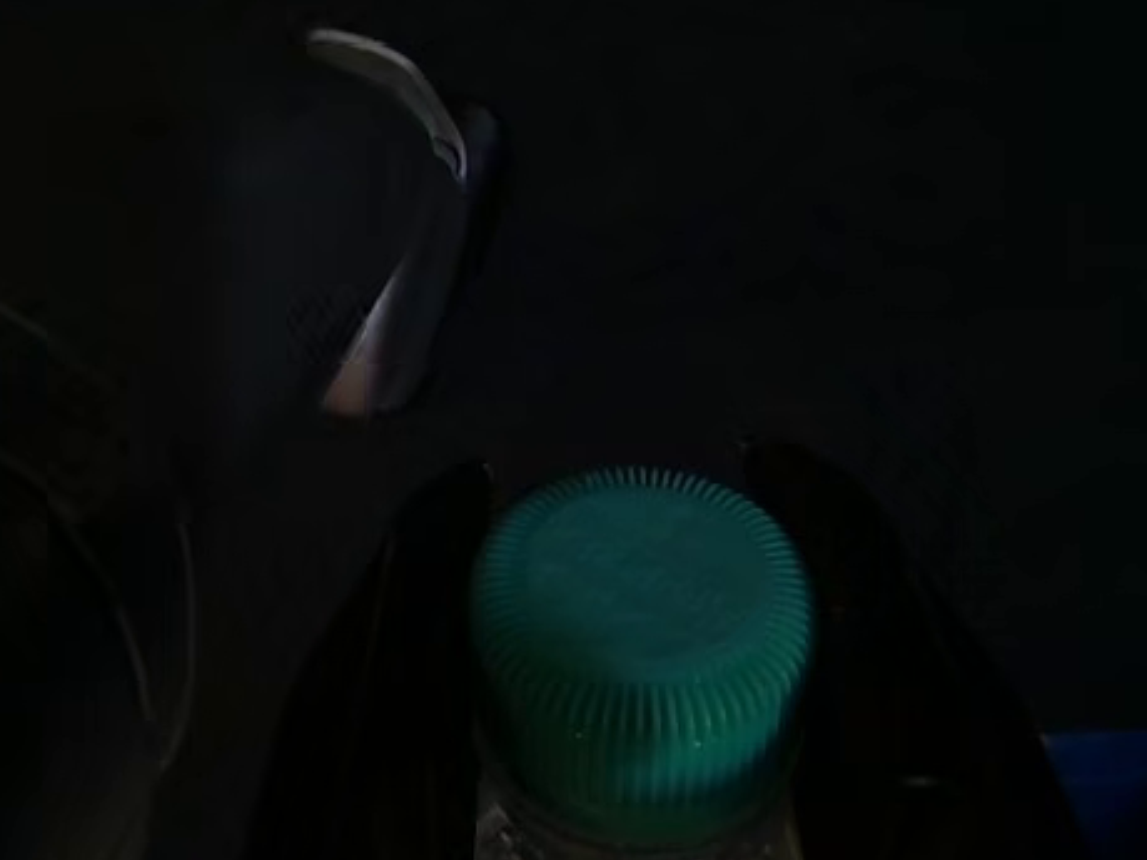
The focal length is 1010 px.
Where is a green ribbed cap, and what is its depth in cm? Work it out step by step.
Location: (639, 597)
Endpoints: (642, 469), (642, 841)
Span in the image = 841 - 469 = 372 px
Real span ~ 2.7 cm
Distance from the camera = focal length * real span / span in the image = 1010 * 2.7 / 372 = 7.3 cm
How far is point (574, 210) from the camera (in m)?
0.61
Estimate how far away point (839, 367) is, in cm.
61.8
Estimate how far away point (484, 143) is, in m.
0.60
